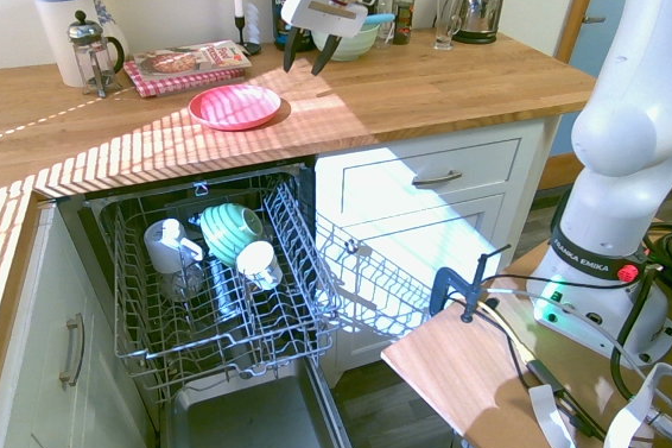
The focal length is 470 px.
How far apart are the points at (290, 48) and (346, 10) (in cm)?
13.6
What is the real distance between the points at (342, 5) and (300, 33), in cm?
9.6
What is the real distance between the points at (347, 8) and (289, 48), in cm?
14.1
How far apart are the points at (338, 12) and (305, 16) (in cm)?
8.6
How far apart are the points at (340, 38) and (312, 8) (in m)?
0.124
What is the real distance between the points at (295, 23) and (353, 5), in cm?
13.4
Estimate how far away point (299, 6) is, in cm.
86.4
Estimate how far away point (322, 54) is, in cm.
101.1
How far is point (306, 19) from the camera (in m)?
0.896
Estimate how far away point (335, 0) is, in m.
0.895
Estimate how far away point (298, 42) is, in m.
0.932
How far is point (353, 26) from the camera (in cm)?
98.4
